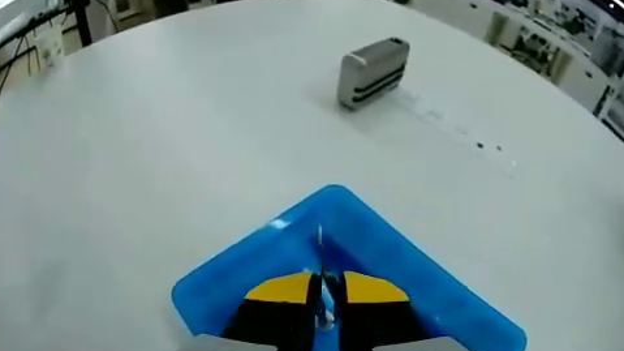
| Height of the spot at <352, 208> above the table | 1.9 in |
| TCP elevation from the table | 2.3 in |
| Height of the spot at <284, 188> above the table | 0.0 in |
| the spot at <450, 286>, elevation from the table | 1.9 in |
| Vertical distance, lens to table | 7.3 in |
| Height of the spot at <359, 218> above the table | 1.8 in |
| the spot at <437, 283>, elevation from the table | 1.8 in |
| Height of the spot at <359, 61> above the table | 2.5 in |
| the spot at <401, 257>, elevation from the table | 1.7 in |
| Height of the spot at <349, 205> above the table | 2.0 in |
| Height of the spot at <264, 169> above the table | 0.0 in |
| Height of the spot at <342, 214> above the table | 1.6 in |
